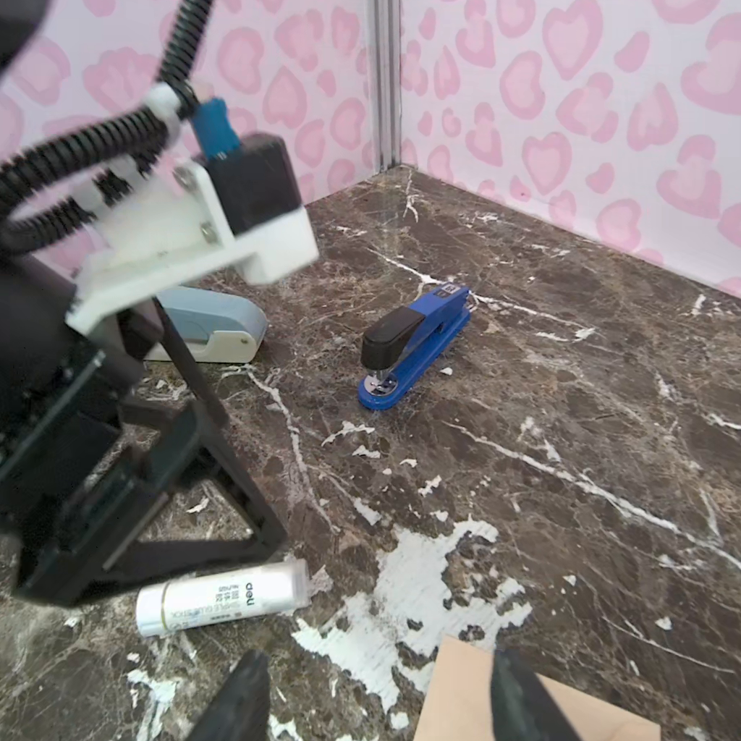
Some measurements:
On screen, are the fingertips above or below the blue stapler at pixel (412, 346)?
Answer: Below
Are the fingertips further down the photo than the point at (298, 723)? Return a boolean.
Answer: False
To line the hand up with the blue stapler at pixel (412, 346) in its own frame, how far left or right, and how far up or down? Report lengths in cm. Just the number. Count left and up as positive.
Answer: -3.5, -9.0
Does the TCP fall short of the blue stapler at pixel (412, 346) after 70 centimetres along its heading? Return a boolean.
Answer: False
